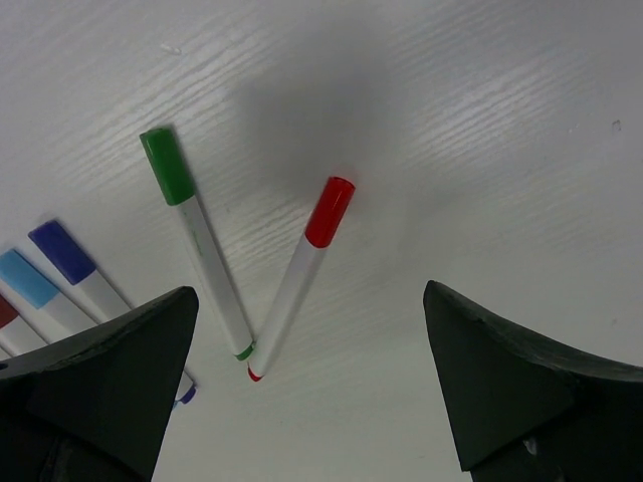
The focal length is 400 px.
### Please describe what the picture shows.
The picture shows a view from above of white-bodied markers with green, red, dark blue, light blue and brownish-red caps lying on a pale surface, with two dark gripper fingers in the lower corners.

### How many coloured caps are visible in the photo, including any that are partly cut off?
Five coloured caps are visible.

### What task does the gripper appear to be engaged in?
The gripper appears to be picking up or arranging markers on a flat surface.

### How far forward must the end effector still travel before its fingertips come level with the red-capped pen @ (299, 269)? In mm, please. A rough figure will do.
33 mm

